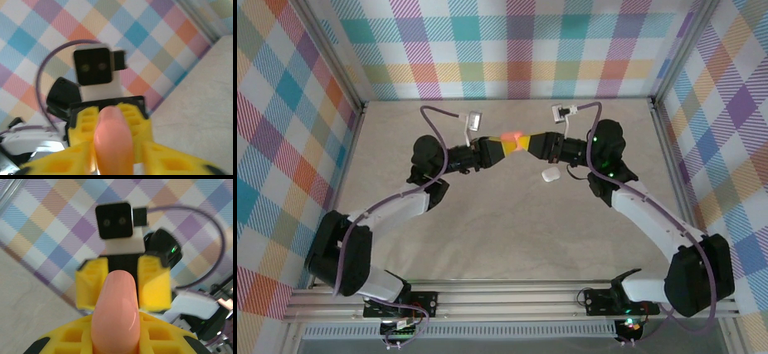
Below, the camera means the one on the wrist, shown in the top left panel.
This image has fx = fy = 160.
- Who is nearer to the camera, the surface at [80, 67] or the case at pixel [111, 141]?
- The case at pixel [111, 141]
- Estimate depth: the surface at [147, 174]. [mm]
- 78mm
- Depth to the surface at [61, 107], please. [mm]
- 265mm
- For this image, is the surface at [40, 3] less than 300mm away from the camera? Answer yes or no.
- No
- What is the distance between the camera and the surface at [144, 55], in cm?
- 73.8cm
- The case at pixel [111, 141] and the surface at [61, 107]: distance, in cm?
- 20.9cm
